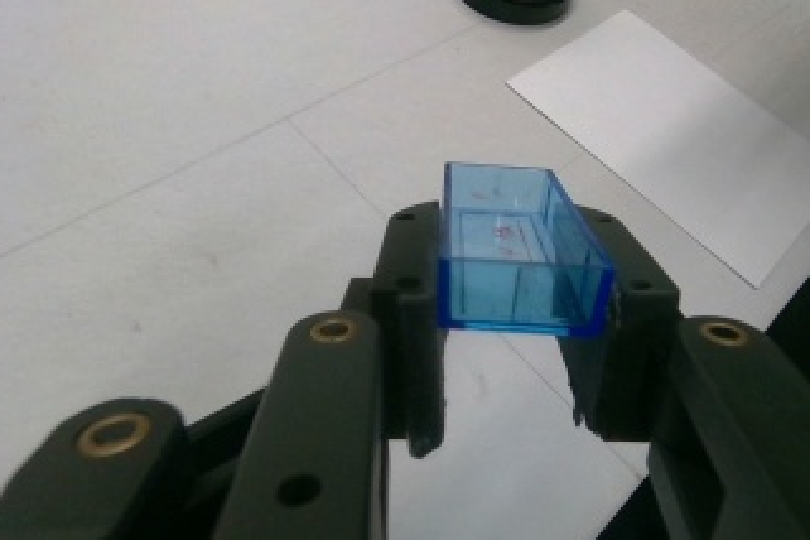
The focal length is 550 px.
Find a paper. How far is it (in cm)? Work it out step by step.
Location: (722, 167)
Endpoints: (570, 44), (800, 228)
Apparent size = sqrt((800 - 570)**2 + (228 - 44)**2) = 295 px
Actual size ~ 14.7 cm
Distance = focal length * actual size / apparent size = 550 * 14.7 / 295 = 27.4 cm
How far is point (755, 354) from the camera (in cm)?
7.5
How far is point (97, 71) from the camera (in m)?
0.227
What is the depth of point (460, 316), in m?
0.091
